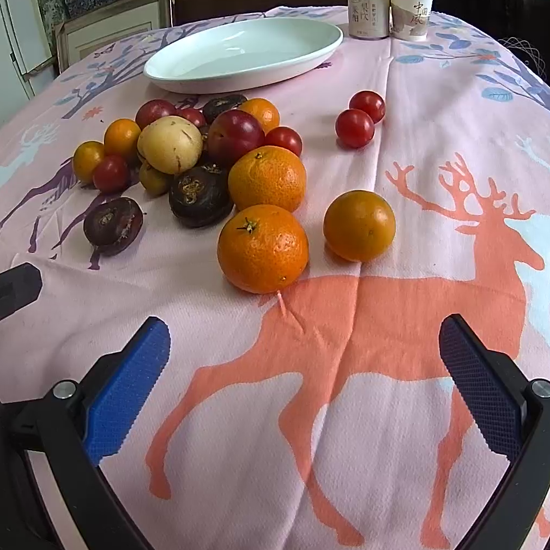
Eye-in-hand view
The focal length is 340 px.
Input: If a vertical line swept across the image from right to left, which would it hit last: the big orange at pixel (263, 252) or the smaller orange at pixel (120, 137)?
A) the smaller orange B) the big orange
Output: A
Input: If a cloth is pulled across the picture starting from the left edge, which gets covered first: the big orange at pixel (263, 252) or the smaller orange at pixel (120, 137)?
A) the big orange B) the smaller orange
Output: B
